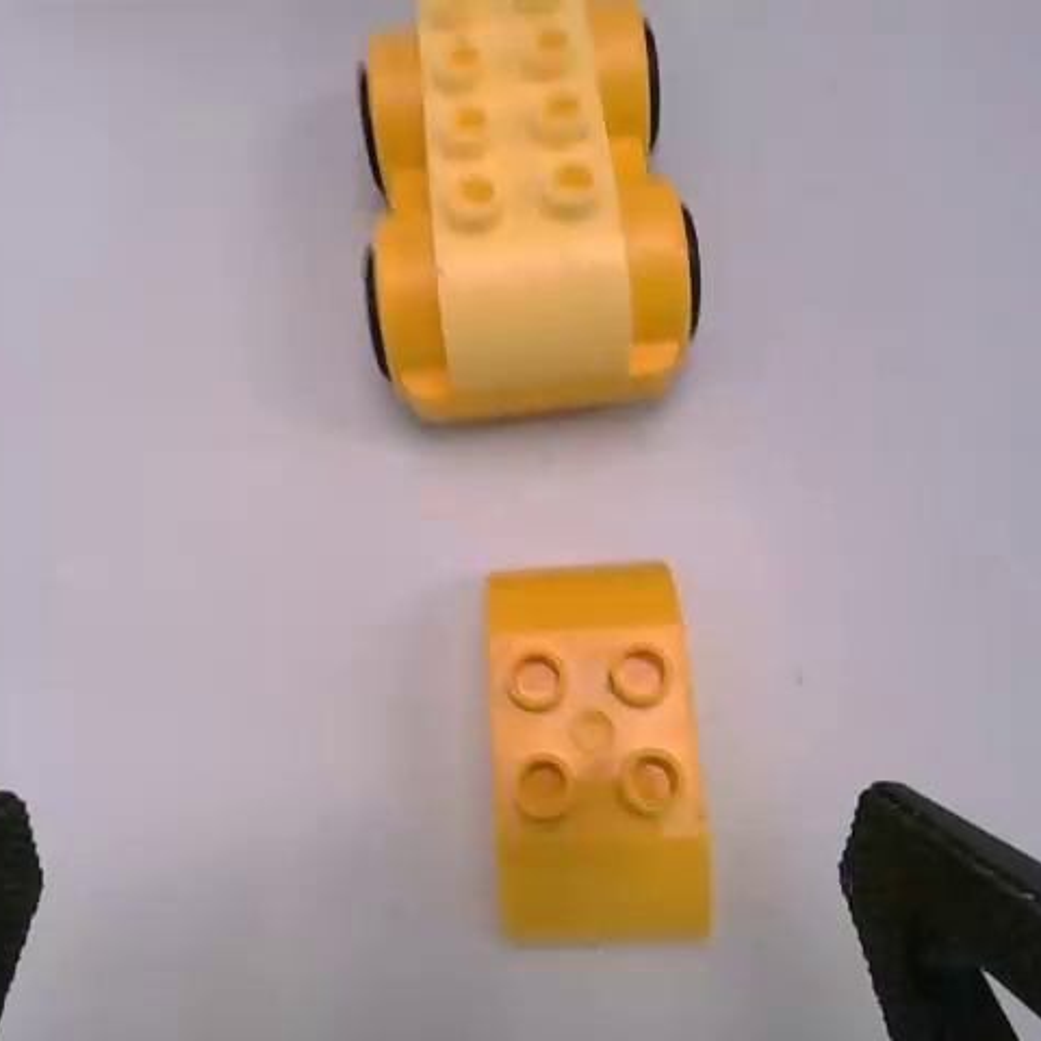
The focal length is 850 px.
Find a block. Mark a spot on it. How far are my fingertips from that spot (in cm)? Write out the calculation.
Where the fingertips would meet: at (443, 836), depth ~ 9.5 cm
Block: at (599, 857), depth ~ 12.3 cm
Ahead = object depth - fingertip depth = 12.3 - 9.5 = 2.8 cm
Right of the fingertips ~ 2.3 cm
Down from the fingertips ~ 1.4 cm
Total distance = sqrt(ahead**2 + right**2 + down**2) = sqrt(2.8**2 + 2.3**2 + 1.4**2) = 3.9 cm
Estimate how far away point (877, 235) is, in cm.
17.7
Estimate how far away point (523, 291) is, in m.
0.140
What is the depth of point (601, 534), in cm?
16.2
